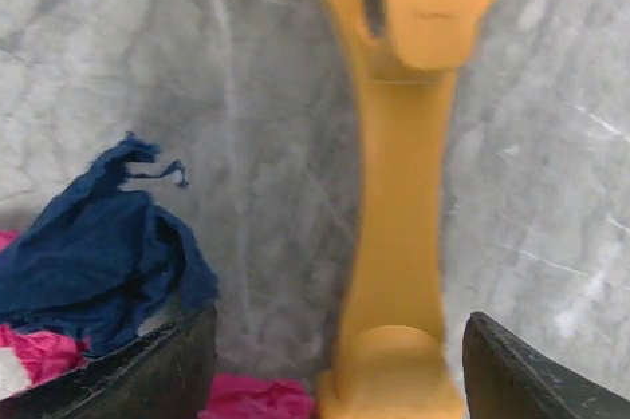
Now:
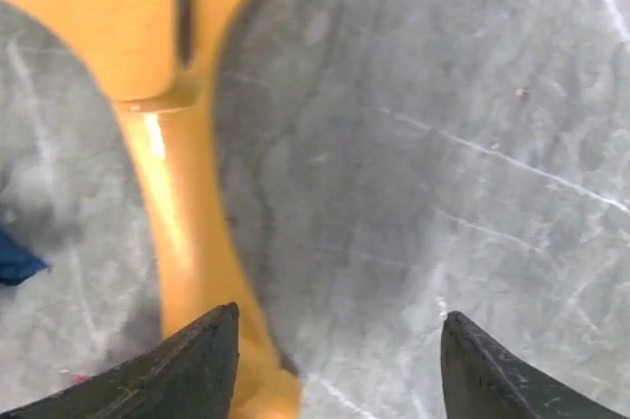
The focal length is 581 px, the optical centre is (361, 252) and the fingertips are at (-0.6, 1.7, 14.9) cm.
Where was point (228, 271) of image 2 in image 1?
[429, 261]
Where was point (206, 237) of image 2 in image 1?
[418, 223]
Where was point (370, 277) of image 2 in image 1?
[534, 279]
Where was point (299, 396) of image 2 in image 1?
[459, 396]
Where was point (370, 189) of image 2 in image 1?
[551, 188]
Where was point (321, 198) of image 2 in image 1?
[503, 192]
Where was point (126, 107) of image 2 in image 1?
[371, 73]
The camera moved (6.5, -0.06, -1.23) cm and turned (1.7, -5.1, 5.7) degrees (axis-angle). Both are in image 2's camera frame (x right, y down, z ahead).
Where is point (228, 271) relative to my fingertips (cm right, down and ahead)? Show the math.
Same point in image 1: (429, 261)
Lens distortion: small
With the camera's turn undone = (429, 261) rotated by (-1.7, 5.1, -5.7) degrees = (484, 269)
Parallax in x = 484 − 228 = 256 px
Pixels from centre = 484 − 361 = 123 px
Depth = (focal length × move right − pixels from centre × move ahead) ÷ parallax = (581 × 6.5 − 123 × (-1.23)) ÷ 256 = (3776.5 − (-151.29)) ÷ 256 = 3927.79 ÷ 256 = 15.3 cm
Right of the camera = (x − centre x) × depth ÷ focal length = (228 − 361) × 15.3 ÷ 581 = -3.5 cm
Down from the camera = (y − centre y) × depth ÷ focal length = (271 − 252) × 15.3 ÷ 581 = 0.5 cm
From the fingertips = (right, down, depth) − fingertips = (-3.5, 0.5, 15.3) − (-0.6, 1.7, 14.9) = (-2.9, -1.2, 0.4) cm
Between the fingers? maybe
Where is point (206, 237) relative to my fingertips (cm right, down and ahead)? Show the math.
Same point in image 1: (418, 223)
Lens distortion: small
With the camera's turn undone = (418, 223) rotated by (-1.7, 5.1, -5.7) degrees = (468, 232)
Parallax in x = 468 − 206 = 262 px
Pixels from centre = 468 − 361 = 107 px
Depth = (focal length × move right − pixels from centre × move ahead) ÷ parallax = (581 × 6.5 − 107 × (-1.23)) ÷ 262 = (3776.5 − (-131.61)) ÷ 262 = 3908.11 ÷ 262 = 14.9 cm
Right of the camera = (x − centre x) × depth ÷ focal length = (206 − 361) × 14.9 ÷ 581 = -4.0 cm
Down from the camera = (y − centre y) × depth ÷ focal length = (237 − 252) × 14.9 ÷ 581 = -0.4 cm
From the fingertips = (right, down, depth) − fingertips = (-4.0, -0.4, 14.9) − (-0.6, 1.7, 14.9) = (-3.4, -2.1, 0.0) cm
Between the fingers? no
